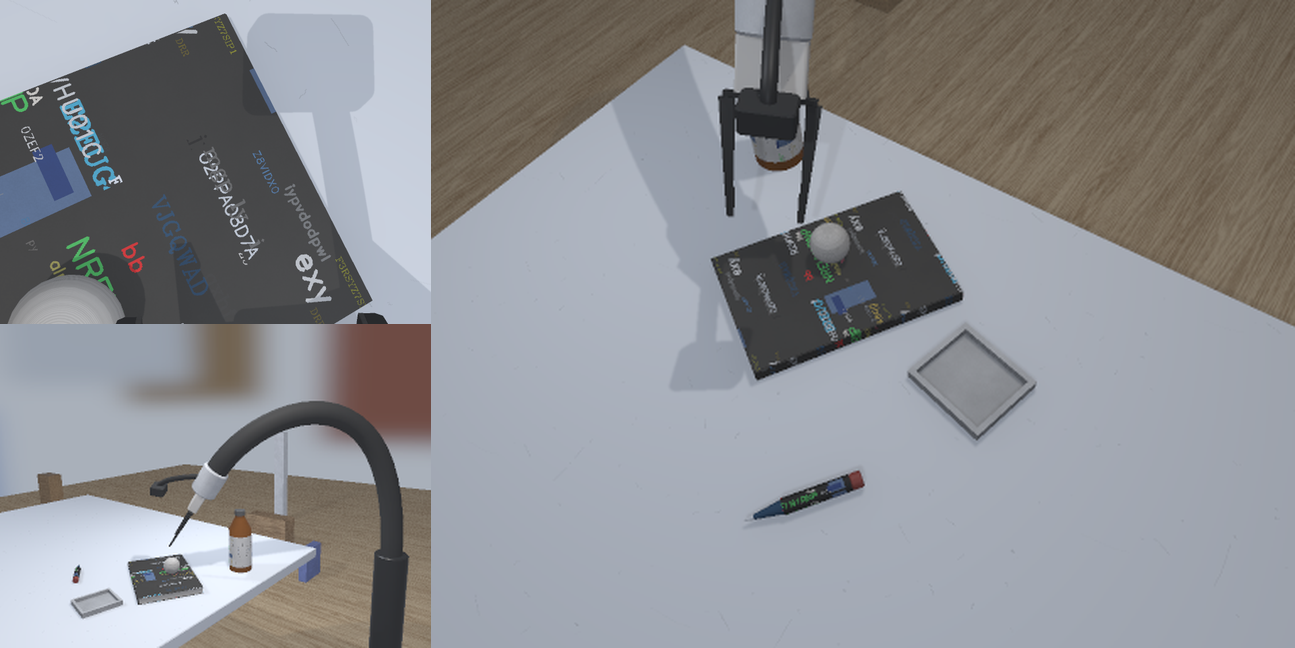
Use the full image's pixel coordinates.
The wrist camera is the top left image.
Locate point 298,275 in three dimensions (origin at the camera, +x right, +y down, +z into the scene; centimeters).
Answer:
(3.8, 5.3, 20.9)

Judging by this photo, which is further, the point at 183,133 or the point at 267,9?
the point at 267,9

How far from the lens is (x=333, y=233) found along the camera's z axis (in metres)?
0.215

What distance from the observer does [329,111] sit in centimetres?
24.3

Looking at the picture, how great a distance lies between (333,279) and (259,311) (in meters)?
0.039

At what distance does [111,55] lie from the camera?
0.230 m

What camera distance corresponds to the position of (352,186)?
0.780 ft

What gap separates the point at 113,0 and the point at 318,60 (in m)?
0.114

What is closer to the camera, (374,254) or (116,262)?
(116,262)

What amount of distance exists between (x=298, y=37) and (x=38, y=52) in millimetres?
136

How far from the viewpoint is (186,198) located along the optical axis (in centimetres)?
20.7

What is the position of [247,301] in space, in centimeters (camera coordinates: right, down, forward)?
(1.4, 6.3, 20.3)

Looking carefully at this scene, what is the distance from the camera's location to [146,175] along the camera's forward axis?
20.6 centimetres

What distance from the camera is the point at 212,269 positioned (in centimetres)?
20.3

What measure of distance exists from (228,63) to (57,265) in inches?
4.78

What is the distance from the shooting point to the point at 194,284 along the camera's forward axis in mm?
201
